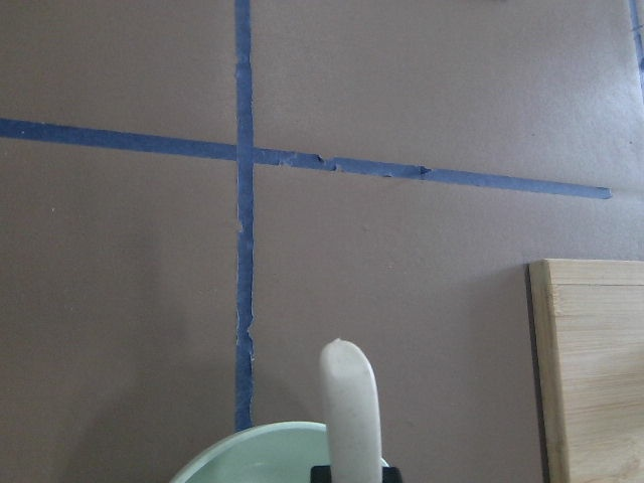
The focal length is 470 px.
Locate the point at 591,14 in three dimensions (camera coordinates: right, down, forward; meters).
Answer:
(0.253, -0.216, 0.438)

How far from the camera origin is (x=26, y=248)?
0.761 ft

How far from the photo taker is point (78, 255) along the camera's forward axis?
0.240 m

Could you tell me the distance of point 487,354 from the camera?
12.91 inches

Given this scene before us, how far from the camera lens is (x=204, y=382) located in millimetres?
254

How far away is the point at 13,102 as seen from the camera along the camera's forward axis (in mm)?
240

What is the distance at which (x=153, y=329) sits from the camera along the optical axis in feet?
0.814

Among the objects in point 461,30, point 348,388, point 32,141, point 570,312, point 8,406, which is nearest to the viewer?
point 348,388

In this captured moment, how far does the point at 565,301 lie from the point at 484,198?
0.313 ft

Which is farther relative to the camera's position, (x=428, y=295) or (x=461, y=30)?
(x=461, y=30)

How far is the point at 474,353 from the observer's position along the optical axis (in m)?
0.324

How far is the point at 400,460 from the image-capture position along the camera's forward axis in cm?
29.0

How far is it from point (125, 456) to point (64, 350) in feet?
0.199

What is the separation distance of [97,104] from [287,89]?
11.3 cm

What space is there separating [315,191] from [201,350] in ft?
0.387

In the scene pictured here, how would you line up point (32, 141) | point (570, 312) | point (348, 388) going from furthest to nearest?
point (570, 312) > point (32, 141) > point (348, 388)

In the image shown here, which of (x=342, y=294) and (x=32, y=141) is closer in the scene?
(x=32, y=141)

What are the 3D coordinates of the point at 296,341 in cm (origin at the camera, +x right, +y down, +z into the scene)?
(-1.5, 5.8, 27.7)

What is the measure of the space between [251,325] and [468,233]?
17.2cm

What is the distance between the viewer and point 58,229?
0.783ft

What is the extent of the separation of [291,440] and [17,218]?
6.84 inches

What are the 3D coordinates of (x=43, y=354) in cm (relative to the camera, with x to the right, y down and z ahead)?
(-13.6, 5.4, 22.7)
